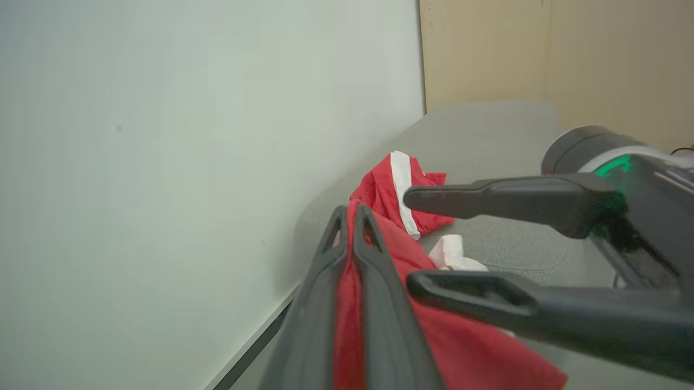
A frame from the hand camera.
pixel (64, 155) or pixel (316, 42) in front - pixel (64, 155)
pixel (64, 155)–pixel (378, 78) distance - 97.1 centimeters
closer to viewer pixel (421, 23) vs pixel (378, 78) - pixel (378, 78)
pixel (333, 143) range from camera - 85.4 centimeters
camera-to-pixel (610, 54) distance - 102.5 centimeters
line length pixel (610, 54) to pixel (333, 143) - 120.9 centimeters
pixel (349, 163) z distance from camera - 93.8 centimeters
